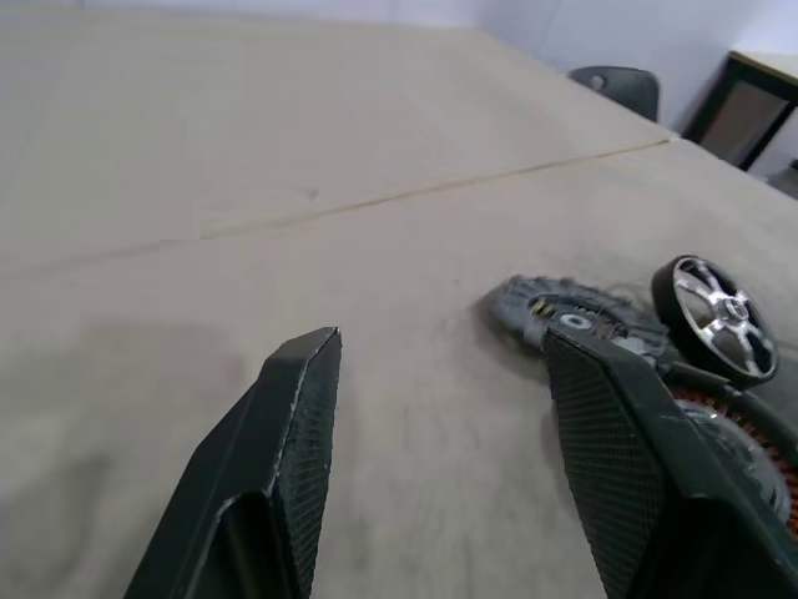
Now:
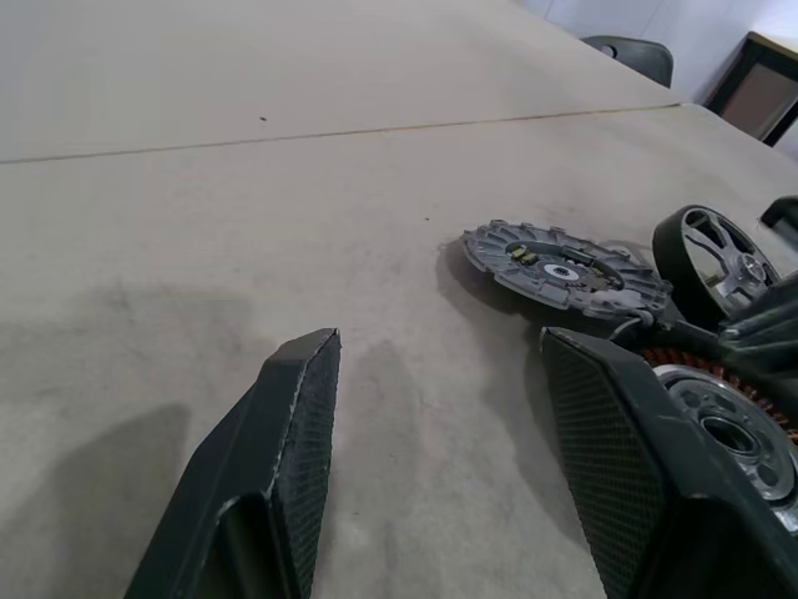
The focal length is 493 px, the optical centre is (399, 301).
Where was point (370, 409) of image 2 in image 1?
[435, 449]
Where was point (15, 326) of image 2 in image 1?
[155, 394]
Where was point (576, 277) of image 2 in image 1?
[588, 326]
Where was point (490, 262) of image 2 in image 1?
[515, 317]
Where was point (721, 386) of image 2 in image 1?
[714, 416]
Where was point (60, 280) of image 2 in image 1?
[178, 353]
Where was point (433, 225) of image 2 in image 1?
[463, 281]
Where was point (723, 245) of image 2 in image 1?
[711, 290]
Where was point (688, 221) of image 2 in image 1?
[681, 268]
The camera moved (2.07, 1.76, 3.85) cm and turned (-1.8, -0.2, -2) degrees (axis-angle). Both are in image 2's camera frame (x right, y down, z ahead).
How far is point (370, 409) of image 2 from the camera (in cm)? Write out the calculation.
In image 1: (435, 449)
Lens distortion: small
With the camera's turn undone = (435, 449) rotated by (1.8, 0.2, 2) degrees = (432, 433)
Parallax in x = 432 - 370 = 62 px
Pixels from centre = 432 - 399 = 33 px
Depth = (focal length * move right - pixels from centre * move ahead) / parallax = (493 * 2.07 - 33 * 3.85) / 62 = (1020.51 - 127.05) / 62 = 893.46 / 62 = 14.4 cm
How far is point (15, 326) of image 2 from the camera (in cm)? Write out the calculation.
In image 1: (155, 394)
Lens distortion: small
With the camera's turn undone = (155, 394) rotated by (1.8, 0.2, 2) degrees = (156, 369)
Parallax in x = 156 - 15 = 141 px
Pixels from centre = 156 - 399 = -243 px
Depth = (focal length * move right - pixels from centre * move ahead) / parallax = (493 * 2.07 - (-243) * 3.85) / 141 = (1020.51 - (-935.55)) / 141 = 1956.06 / 141 = 13.9 cm
